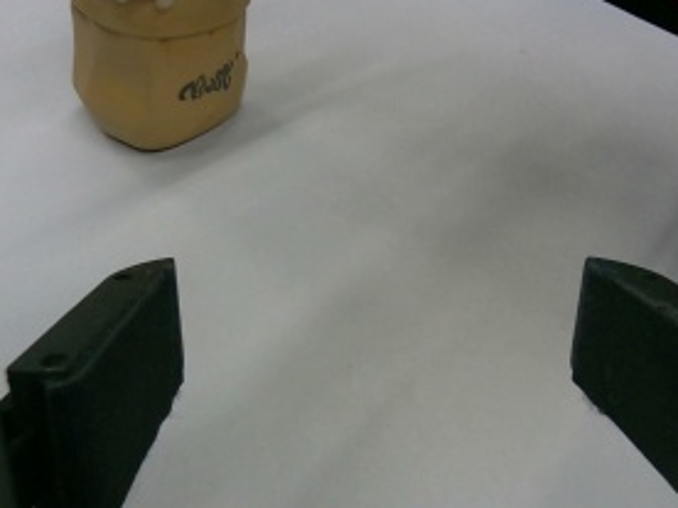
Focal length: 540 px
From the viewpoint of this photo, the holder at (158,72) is 22.8cm away.
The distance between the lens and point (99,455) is 6.6cm.
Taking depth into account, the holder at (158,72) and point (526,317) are 19.4cm apart.
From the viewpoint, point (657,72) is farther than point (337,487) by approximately 24.2cm.
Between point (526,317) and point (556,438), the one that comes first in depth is point (556,438).
